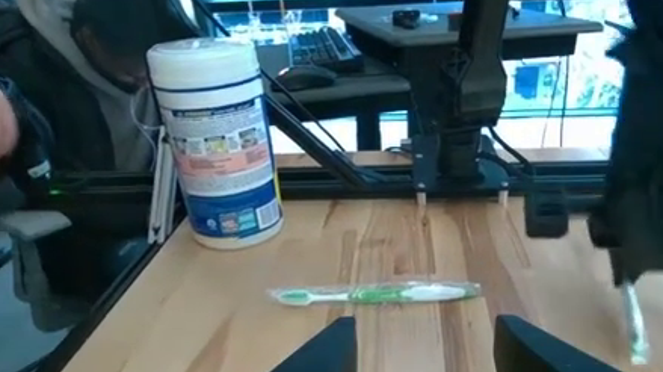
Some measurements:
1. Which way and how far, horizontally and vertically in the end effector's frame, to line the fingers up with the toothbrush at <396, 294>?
left by 0.1 inches, down by 5.9 inches
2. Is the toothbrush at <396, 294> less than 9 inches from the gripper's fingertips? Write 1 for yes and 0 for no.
0
